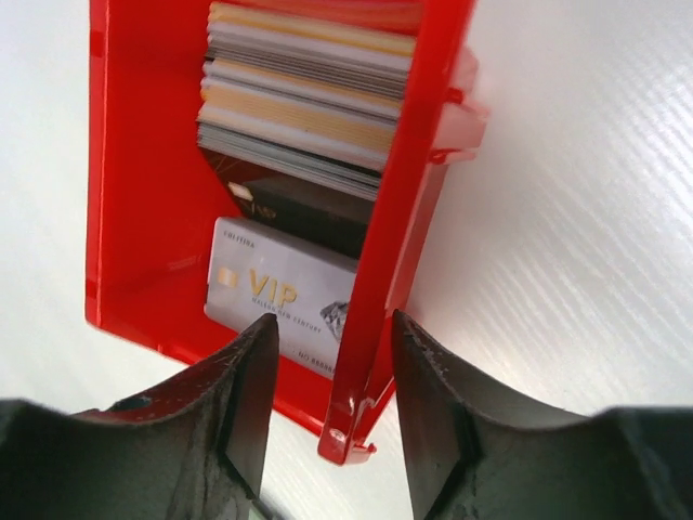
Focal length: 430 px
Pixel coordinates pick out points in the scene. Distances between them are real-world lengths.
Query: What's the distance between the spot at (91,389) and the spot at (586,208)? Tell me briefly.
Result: It's about 0.353 m.
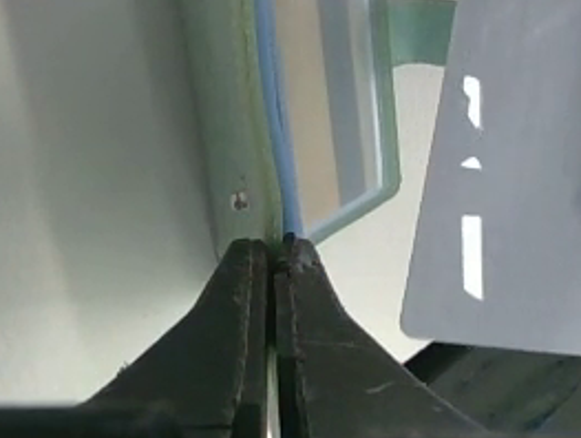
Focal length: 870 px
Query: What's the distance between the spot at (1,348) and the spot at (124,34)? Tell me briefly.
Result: It's about 0.075 m.
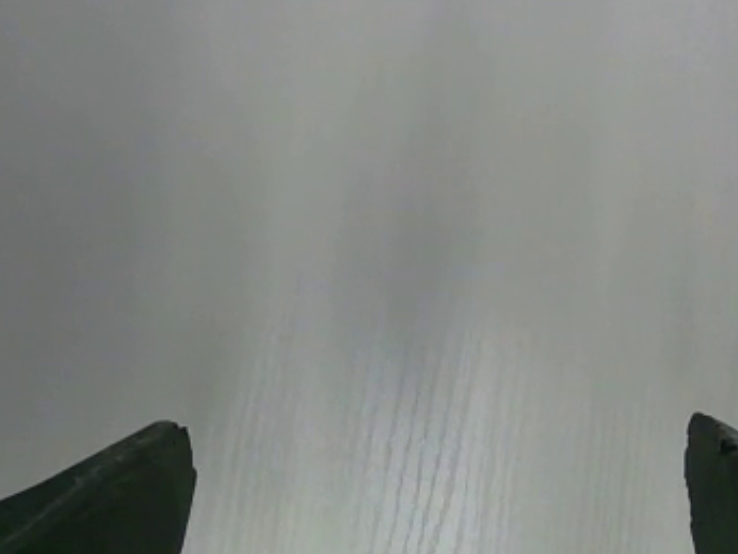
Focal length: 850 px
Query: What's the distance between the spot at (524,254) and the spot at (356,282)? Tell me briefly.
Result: It's about 0.057 m.
